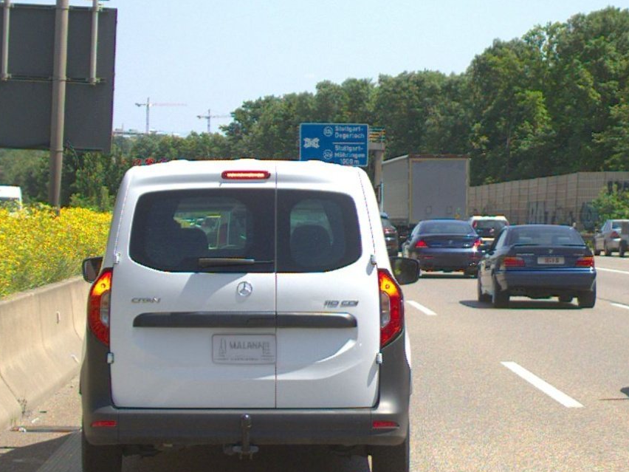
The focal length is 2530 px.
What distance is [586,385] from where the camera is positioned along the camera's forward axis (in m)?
22.3

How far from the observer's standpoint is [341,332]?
12969 millimetres

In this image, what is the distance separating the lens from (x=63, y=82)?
114ft

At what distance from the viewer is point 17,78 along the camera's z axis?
34.8 meters

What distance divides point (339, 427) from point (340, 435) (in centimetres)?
6

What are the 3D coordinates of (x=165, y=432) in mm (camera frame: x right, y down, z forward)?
(-755, 991, 12851)

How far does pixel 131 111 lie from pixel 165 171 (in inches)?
860

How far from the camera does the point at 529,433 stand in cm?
1753

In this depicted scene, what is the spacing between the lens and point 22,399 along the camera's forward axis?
17.5 metres

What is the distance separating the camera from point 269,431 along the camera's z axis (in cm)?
1287

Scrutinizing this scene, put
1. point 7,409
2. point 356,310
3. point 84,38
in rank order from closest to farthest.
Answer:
1. point 356,310
2. point 7,409
3. point 84,38

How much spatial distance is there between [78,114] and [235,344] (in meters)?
22.1

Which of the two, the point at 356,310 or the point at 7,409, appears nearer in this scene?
the point at 356,310

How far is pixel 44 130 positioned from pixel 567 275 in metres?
9.63

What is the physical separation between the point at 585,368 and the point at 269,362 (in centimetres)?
1235

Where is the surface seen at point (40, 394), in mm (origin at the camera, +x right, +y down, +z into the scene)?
(-2007, 1149, 18583)

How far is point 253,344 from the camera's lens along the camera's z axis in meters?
12.9

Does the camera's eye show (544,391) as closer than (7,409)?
No

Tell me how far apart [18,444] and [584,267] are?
24.6 meters

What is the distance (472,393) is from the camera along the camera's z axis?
836 inches

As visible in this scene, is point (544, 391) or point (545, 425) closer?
point (545, 425)

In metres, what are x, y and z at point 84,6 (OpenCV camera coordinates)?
(-3.14, -3.11, 34.60)

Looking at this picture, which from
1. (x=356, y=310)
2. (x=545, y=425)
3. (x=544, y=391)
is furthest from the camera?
(x=544, y=391)
